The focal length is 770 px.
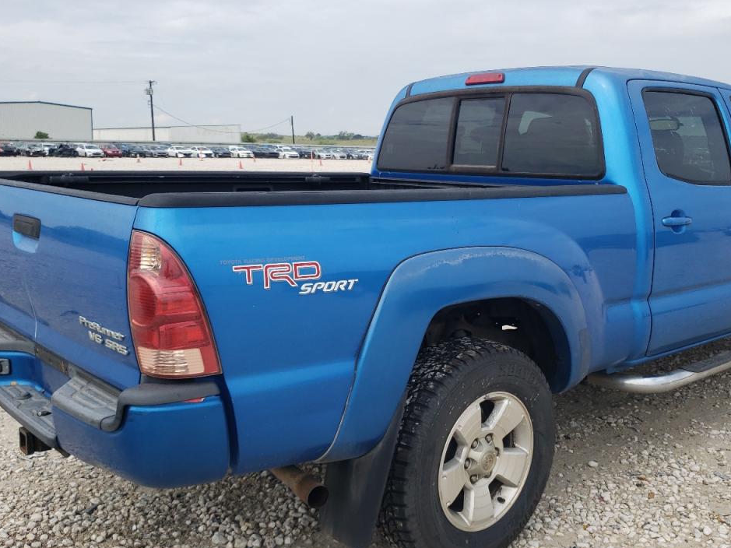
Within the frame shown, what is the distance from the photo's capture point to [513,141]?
4.04m

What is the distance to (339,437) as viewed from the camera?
8.21 feet

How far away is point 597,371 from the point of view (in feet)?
12.0

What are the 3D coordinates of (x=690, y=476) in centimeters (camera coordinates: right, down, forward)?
(161, 100, 371)

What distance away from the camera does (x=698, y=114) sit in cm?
406

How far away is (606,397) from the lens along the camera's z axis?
480 centimetres

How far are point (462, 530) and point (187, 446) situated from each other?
1169 mm

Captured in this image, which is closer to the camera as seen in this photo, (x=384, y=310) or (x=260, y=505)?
(x=384, y=310)

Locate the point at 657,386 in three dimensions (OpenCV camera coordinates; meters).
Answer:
(1.38, 0.53, 3.58)

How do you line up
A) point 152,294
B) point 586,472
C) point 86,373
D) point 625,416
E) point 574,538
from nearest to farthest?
point 152,294 < point 86,373 < point 574,538 < point 586,472 < point 625,416

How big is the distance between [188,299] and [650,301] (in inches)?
89.9

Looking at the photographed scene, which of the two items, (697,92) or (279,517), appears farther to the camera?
(697,92)

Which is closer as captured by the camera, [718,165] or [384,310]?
[384,310]

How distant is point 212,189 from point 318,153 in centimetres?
6984

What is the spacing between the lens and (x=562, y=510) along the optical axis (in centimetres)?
341

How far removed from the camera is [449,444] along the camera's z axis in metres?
2.87

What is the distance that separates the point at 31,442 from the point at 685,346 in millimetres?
3070

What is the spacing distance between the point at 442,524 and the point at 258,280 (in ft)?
3.89

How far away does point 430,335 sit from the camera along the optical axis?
3156 mm

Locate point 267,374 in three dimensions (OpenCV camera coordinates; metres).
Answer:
(-0.29, 0.30, 2.31)

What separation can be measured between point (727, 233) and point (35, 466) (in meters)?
3.67

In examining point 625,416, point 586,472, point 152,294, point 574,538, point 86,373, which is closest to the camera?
point 152,294

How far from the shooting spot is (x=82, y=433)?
2.39m
